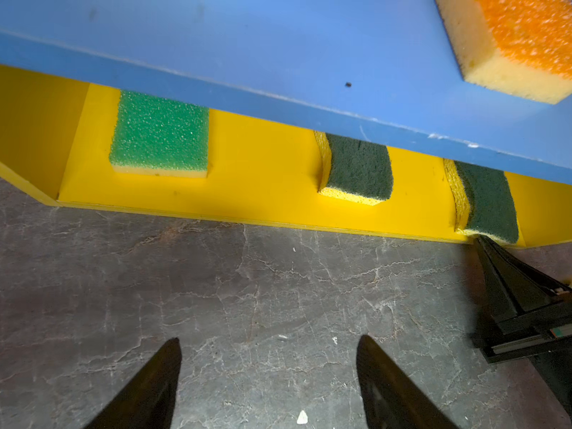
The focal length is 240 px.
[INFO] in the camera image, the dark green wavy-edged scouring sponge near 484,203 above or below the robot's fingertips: above
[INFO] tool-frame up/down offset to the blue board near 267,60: up 9.4 cm
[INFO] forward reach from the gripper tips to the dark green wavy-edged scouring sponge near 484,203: 17.6 cm
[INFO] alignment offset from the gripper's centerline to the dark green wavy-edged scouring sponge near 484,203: right 23.5 cm / down 2.2 cm
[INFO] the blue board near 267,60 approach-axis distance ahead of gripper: 3.7 cm
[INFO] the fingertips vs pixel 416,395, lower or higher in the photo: higher
